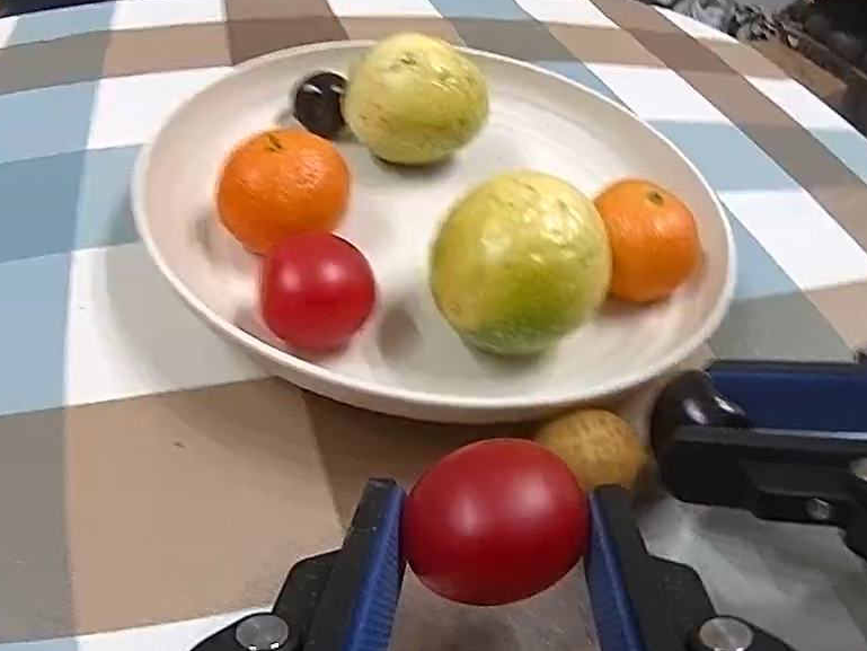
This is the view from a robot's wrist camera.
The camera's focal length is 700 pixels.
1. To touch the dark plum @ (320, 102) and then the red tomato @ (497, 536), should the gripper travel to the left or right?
Right.
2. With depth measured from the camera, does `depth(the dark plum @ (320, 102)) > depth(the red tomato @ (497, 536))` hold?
Yes.
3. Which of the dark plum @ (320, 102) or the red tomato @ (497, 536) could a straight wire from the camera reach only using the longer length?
The dark plum.
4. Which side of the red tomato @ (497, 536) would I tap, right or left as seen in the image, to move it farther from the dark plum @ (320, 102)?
Left.
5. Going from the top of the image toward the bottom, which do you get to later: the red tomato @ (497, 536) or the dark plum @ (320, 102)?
The red tomato.
